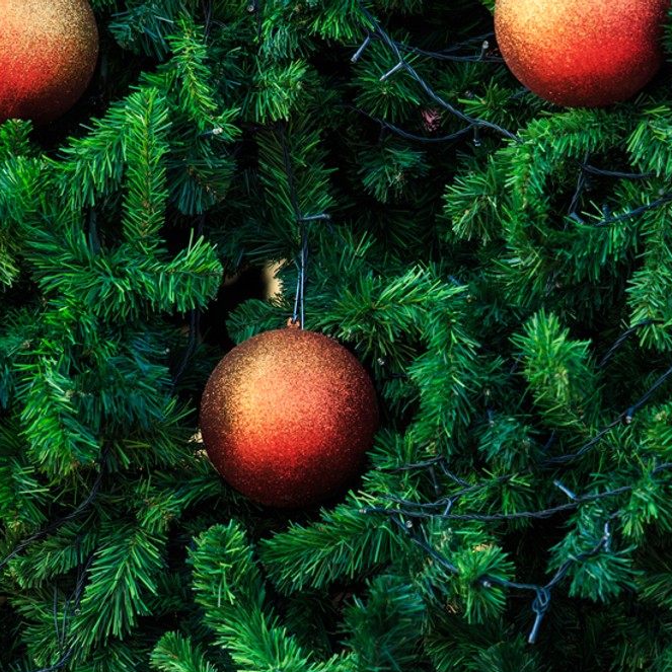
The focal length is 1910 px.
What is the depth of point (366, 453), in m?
1.64
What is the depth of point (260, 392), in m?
1.60
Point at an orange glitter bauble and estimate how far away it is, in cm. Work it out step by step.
Position in the image: (289, 418)
Endpoints: (244, 495), (332, 340)
Apparent size = √((332 - 244)² + (495 - 340)²) = 178 px
Actual size ≈ 15.0 cm
Distance from the camera = focal length × actual size / apparent size = 1910 × 15.0 / 178 = 161.0 cm
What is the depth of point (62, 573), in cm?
165.5
